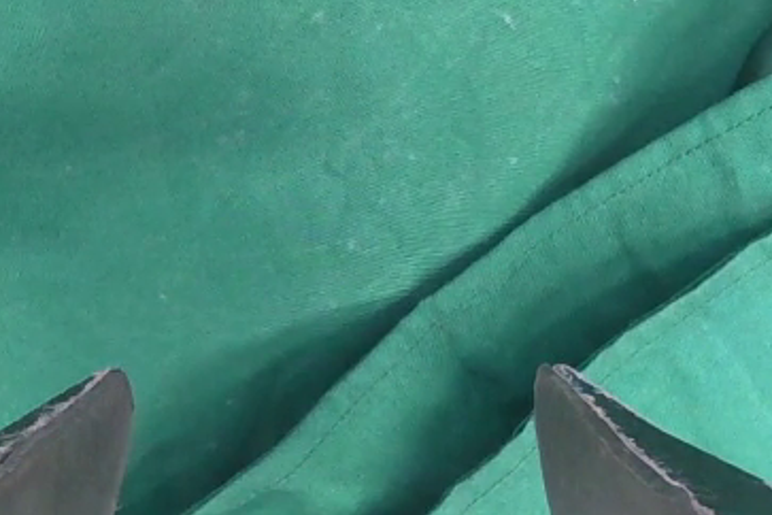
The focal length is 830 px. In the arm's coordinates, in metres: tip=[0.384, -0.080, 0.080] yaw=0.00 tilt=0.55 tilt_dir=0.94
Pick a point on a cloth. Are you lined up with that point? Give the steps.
Cloth: at (277, 73)
Where the gripper would land: (255, 243)
Offset right in the picture ≈ 0.006 m
Offset up in the picture ≈ 0.041 m
Picture right, in the arm's axes = (cos(yaw), sin(yaw)) = (cos(0.00), sin(0.00)) = (1.000, 0.000)
Picture up, in the arm's axes = (-sin(yaw), cos(yaw)) = (0.000, 1.000)
Move = offset right * picture right + offset up * picture up = 0.006 * (1.000, 0.000) + 0.041 * (0.000, 1.000) = (0.006, 0.041) m
Target = tip + move = (0.384, -0.080) + (0.006, 0.041) = (0.390, -0.039) m
Length of the move = sqrt(0.006^2 + 0.041^2) = 0.041 m
Lined up (within 0.02 m)? 0.041 >= 0.02, so no
